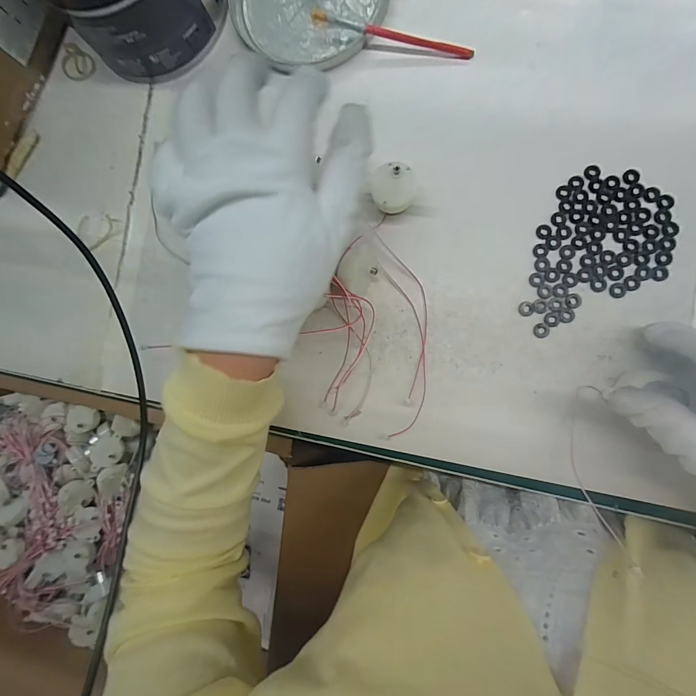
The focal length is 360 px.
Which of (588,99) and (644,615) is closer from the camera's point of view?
(644,615)

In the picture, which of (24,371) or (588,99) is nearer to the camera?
(588,99)

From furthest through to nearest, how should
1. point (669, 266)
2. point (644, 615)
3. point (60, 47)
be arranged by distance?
point (60, 47)
point (669, 266)
point (644, 615)

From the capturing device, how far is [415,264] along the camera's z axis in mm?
271

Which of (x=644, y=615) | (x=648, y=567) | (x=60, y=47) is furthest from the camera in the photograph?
(x=60, y=47)

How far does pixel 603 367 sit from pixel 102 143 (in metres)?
0.447

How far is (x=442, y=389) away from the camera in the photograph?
10.28 inches

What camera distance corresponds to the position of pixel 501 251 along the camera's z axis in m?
0.263

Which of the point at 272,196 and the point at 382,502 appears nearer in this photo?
the point at 272,196

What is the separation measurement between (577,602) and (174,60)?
1.511 feet

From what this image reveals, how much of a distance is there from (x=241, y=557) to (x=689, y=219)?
1.311ft

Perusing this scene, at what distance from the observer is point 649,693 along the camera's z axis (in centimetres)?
14.3

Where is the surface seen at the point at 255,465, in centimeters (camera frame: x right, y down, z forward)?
(-6.2, 7.8, 23.8)

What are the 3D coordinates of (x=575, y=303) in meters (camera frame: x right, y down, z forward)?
(0.161, -0.031, 0.252)

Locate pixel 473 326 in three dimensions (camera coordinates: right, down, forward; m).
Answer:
(0.093, -0.016, 0.264)

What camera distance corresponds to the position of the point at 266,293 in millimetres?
179

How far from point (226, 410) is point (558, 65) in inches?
12.95

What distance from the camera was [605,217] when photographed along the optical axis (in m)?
0.252

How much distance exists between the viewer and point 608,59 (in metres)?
0.255

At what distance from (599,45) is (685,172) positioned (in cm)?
11.0

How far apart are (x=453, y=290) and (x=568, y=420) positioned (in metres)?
0.121

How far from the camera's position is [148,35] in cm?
26.9

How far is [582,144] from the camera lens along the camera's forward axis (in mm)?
255
